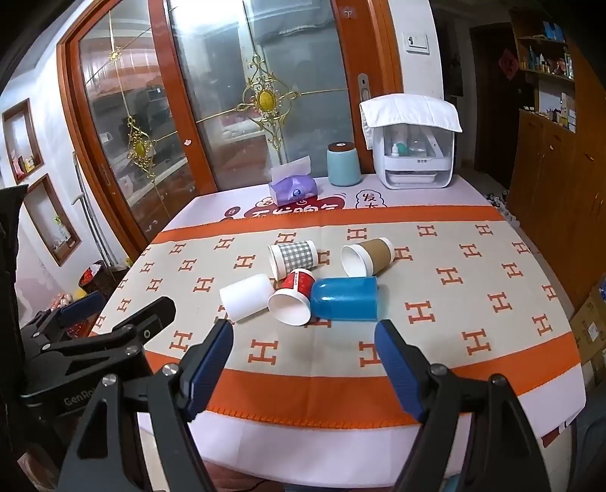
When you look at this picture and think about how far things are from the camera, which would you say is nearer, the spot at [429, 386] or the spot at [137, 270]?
spot at [429, 386]

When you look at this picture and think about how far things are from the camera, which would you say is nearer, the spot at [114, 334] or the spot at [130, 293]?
spot at [114, 334]

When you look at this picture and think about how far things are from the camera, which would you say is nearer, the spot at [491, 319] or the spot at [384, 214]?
spot at [491, 319]

